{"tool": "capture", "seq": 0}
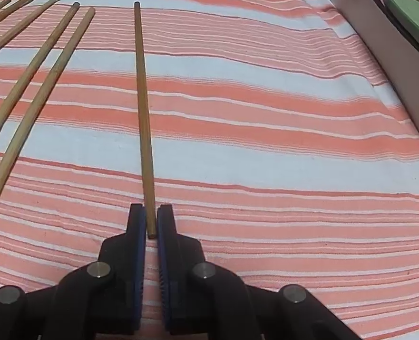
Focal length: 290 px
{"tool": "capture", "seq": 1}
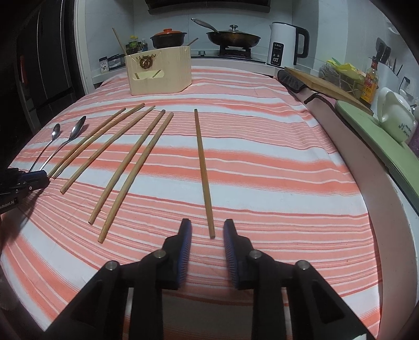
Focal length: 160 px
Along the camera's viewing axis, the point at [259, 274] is 2.4 inches out.
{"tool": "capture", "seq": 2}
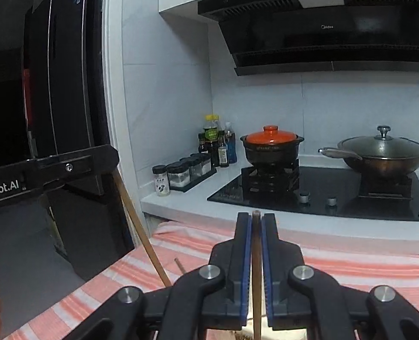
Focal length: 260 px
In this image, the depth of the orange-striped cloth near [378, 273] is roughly 19.3 inches.
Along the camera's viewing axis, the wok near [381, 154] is 26.1 inches out.
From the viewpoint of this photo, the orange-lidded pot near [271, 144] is 35.1 inches away.
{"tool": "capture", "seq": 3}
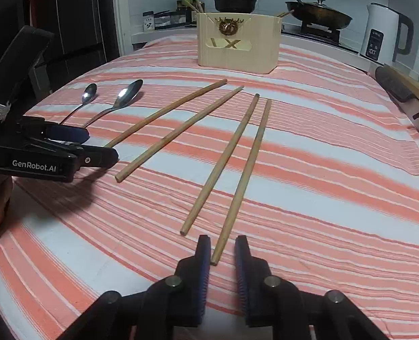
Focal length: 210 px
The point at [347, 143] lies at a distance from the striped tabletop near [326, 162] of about 2.3 inches.
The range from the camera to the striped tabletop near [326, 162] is 7.1 inches.
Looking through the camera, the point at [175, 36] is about 27.6 inches away.
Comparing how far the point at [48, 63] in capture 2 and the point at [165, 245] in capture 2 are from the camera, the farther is the point at [48, 63] in capture 2.
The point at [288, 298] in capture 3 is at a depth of 2.4 inches.
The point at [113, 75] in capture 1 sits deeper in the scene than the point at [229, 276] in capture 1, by 21.6 inches.
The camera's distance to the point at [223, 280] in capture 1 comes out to 3.8 inches.
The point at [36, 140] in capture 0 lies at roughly 5.5 inches from the camera.
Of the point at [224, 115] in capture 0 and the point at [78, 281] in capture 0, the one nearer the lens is the point at [78, 281] in capture 0.
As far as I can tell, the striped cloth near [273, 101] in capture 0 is 7.5 inches from the camera.
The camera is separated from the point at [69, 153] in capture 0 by 5.5 inches.
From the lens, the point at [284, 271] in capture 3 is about 4.3 inches away.
